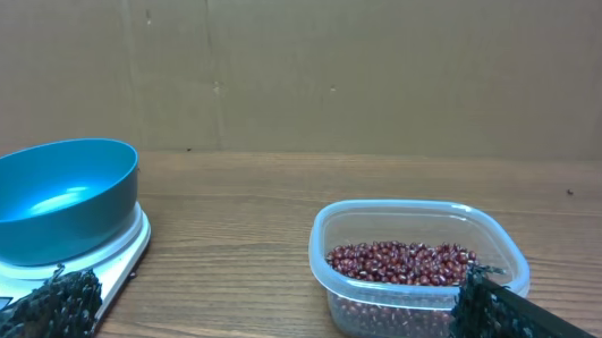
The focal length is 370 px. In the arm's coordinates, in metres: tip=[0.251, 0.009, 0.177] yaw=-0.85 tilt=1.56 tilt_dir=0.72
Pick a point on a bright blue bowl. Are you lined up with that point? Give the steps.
Bright blue bowl: pixel (41, 200)
Where the gripper would land, going straight down: below the image
Gap right in the image ≈ -0.274 m
Gap up in the image ≈ 0.281 m
Image right, in the arm's axes = (cos(yaw), sin(yaw)) = (cos(-0.85), sin(-0.85)) = (0.660, -0.751)
Image up, in the arm's axes = (-sin(yaw), cos(yaw)) = (0.751, 0.660)
Move = gap right · image right + gap up · image up = -0.274 · (0.660, -0.751) + 0.281 · (0.751, 0.660) = (0.030, 0.391) m
Goal = tip + move = (0.251, 0.009) + (0.030, 0.391) = (0.281, 0.400) m
Distance to move = √(0.030² + 0.391²) = 0.392 m
Lined up (within 0.02 m)? 0.392 ≥ 0.02, so no
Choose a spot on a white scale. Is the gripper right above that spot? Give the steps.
White scale: pixel (117, 252)
Where the gripper would land, going straight down: below the image
Gap right in the image ≈ -0.164 m
Gap up in the image ≈ 0.213 m
Image right, in the arm's axes = (cos(yaw), sin(yaw)) = (cos(-0.85), sin(-0.85)) = (0.660, -0.751)
Image up, in the arm's axes = (-sin(yaw), cos(yaw)) = (0.751, 0.660)
Move = gap right · image right + gap up · image up = -0.164 · (0.660, -0.751) + 0.213 · (0.751, 0.660) = (0.052, 0.264) m
Goal = tip + move = (0.251, 0.009) + (0.052, 0.264) = (0.303, 0.273) m
Distance to move = √(0.052² + 0.264²) = 0.269 m
Lined up (within 0.02 m)? 0.269 ≥ 0.02, so no
